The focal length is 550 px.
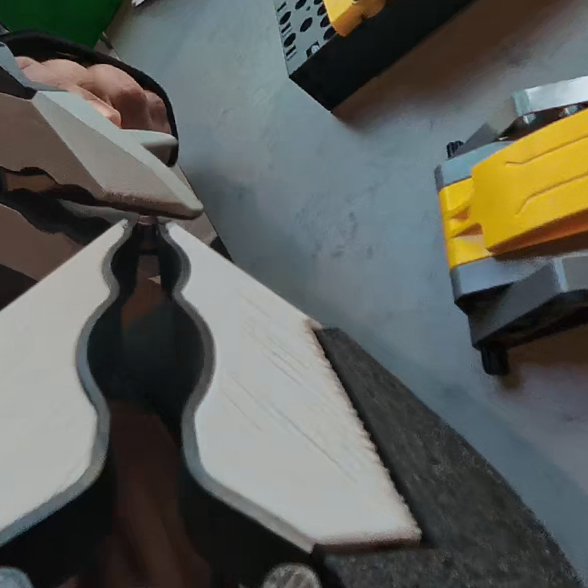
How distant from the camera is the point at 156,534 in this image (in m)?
0.281

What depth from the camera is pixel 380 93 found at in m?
0.212

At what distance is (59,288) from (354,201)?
0.122m

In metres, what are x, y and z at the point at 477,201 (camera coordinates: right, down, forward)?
(0.041, -0.023, 0.147)

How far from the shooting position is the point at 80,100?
0.156 meters

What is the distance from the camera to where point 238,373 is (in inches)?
3.48

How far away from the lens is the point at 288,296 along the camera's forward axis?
0.661 feet

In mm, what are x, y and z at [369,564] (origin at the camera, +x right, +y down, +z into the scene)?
(7, 30, 67)

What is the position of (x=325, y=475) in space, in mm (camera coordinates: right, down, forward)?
(3, 23, 76)

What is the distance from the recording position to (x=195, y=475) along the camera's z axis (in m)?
0.071

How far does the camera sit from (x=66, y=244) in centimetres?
16.0

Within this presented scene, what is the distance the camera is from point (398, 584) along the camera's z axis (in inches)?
2.59

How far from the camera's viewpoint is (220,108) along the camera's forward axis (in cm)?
28.9
